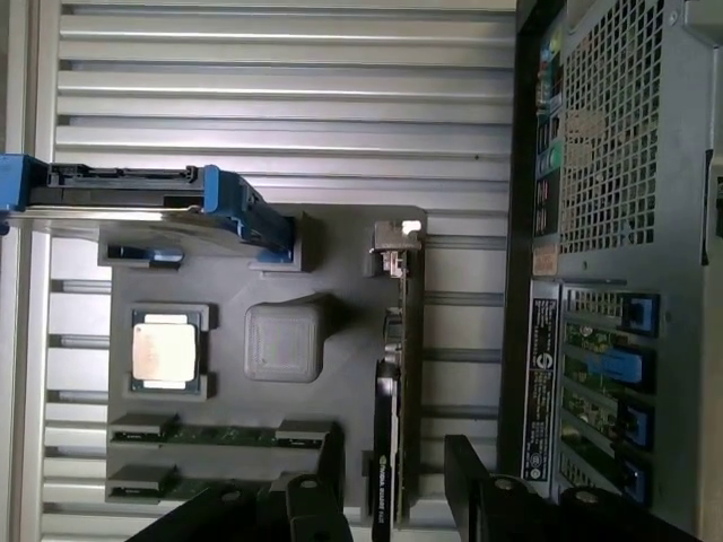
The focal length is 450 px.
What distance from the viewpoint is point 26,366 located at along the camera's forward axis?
1.030 feet

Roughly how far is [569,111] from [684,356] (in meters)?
0.15

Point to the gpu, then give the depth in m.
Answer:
(392, 419), 0.226 m

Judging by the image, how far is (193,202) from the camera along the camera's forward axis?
0.15 m

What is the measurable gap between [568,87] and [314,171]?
16.3 cm

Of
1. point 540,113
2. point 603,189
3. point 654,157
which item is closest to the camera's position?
point 654,157

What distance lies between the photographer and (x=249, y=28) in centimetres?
31.1

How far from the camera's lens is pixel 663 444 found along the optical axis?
0.15 m

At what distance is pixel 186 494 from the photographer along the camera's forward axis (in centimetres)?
29.0

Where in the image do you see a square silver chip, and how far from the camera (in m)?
(165, 351), 0.288 m

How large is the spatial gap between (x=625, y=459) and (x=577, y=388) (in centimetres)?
9.1

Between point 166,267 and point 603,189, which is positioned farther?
point 166,267

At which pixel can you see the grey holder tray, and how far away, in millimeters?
[340, 272], 301 millimeters

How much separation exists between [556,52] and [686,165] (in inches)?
5.62

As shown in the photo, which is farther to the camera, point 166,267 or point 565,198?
point 166,267

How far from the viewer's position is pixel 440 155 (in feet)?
1.00

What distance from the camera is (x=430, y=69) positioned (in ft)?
1.00

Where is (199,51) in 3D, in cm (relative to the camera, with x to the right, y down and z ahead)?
(-11.4, -15.9, 31.2)

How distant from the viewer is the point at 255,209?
18.4 centimetres

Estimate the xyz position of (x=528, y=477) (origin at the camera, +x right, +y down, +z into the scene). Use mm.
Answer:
(108, 130, 285)
